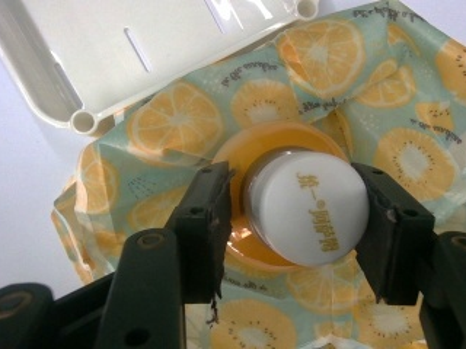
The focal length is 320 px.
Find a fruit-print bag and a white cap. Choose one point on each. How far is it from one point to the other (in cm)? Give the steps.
Fruit-print bag: at (361, 74), depth ≈ 19.0 cm
White cap: at (307, 201), depth ≈ 8.7 cm
Gap across the image ≈ 8.3 cm
Depth gap = 19.0 - 8.7 = 10.3 cm
Total distance = √(gap across the image² + depth gap²) = √(8.3² + 10.3²) = 13.2 cm
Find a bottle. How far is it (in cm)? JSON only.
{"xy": [297, 185], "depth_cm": 8.7}
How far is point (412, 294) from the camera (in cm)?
7.9
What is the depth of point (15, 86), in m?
0.224
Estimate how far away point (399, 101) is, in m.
0.206
